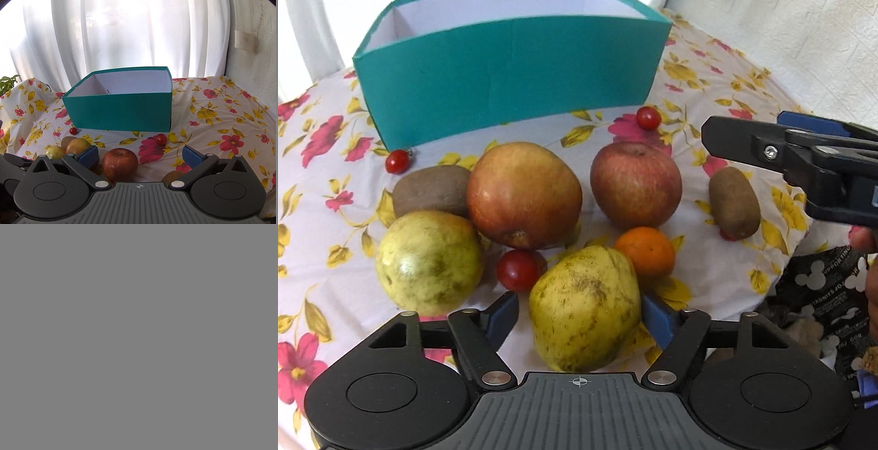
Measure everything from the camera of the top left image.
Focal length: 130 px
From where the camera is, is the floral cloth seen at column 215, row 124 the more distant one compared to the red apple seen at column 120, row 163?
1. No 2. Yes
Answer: 2.
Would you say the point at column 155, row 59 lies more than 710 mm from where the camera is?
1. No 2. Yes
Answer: 1.
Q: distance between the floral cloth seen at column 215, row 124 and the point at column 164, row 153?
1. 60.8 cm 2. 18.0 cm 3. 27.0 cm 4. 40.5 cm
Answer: 2.
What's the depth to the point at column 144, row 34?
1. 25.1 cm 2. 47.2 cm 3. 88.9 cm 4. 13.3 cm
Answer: 2.
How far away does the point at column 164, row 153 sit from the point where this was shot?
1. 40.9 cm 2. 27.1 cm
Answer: 2.
